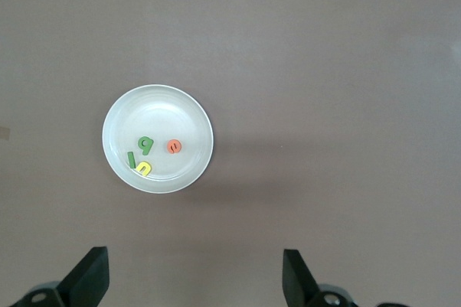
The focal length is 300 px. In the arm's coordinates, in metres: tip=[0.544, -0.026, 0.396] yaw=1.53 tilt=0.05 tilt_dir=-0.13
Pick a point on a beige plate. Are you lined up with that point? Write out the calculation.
Beige plate: pixel (155, 107)
Going straight down, the gripper lands at: (210, 146)
Gap right in the image ≈ -0.100 m
Gap up in the image ≈ 0.070 m
Image right, in the arm's axes = (cos(yaw), sin(yaw)) = (cos(1.53), sin(1.53)) = (0.041, 0.999)
Image up, in the arm's axes = (-sin(yaw), cos(yaw)) = (-0.999, 0.041)
Move = gap right × image right + gap up × image up = -0.100 × (0.041, 0.999) + 0.070 × (-0.999, 0.041) = (-0.074, -0.097) m
Goal = tip + move = (0.544, -0.026) + (-0.074, -0.097) = (0.470, -0.123) m
Length of the move = √((-0.074)² + (-0.097)²) = 0.122 m
Lined up (within 0.02 m)? 0.122 ≥ 0.02, so no
